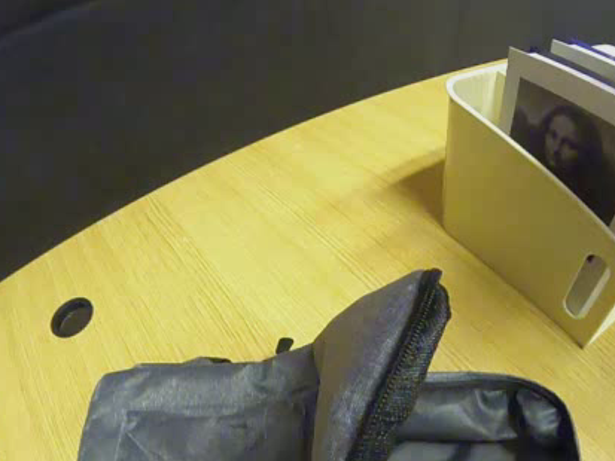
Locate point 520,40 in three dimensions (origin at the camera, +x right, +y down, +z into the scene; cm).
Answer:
(39.0, -43.9, 78.7)

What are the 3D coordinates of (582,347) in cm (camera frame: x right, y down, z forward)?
(26.9, 11.4, 39.5)

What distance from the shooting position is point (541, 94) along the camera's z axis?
1.206 ft

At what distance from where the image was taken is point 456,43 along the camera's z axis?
0.754m

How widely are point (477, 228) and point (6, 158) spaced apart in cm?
51.8

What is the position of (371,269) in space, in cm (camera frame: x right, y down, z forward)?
(6.7, 4.6, 49.5)

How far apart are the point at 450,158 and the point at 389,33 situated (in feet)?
1.125

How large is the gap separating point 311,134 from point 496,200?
35.3cm

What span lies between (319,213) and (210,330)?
21.0cm

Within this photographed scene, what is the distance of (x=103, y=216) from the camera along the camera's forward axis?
60.2 cm

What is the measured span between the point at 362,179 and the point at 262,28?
0.257m

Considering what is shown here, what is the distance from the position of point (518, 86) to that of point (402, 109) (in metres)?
0.381

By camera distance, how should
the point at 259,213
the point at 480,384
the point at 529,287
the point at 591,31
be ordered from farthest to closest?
the point at 591,31 → the point at 259,213 → the point at 529,287 → the point at 480,384

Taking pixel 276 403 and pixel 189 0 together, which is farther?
pixel 189 0

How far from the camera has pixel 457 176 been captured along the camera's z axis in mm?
470

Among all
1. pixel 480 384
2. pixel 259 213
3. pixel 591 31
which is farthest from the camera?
pixel 591 31

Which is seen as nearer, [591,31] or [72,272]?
[72,272]

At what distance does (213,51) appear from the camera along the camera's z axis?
0.533 metres

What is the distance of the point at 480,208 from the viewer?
46.2cm

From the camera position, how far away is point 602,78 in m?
0.331

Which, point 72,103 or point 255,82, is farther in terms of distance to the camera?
point 255,82

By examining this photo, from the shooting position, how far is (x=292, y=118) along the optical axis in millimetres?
702

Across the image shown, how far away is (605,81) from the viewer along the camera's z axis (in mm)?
325
